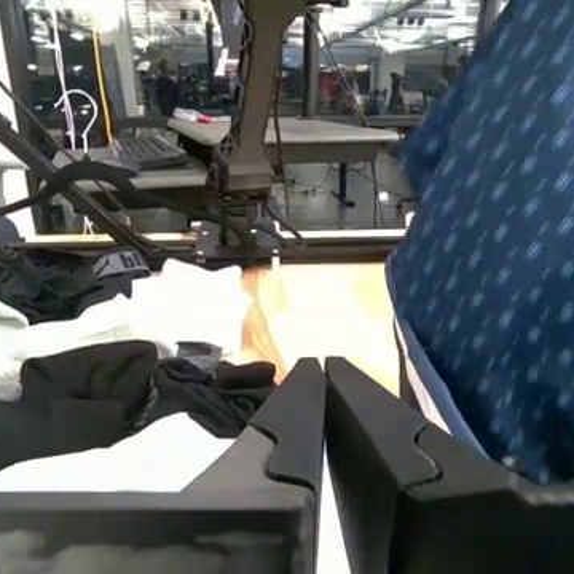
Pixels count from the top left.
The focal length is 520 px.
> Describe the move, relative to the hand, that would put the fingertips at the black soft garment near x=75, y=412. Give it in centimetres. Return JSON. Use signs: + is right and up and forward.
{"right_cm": -15.1, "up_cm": -14.8, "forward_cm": 20.5}
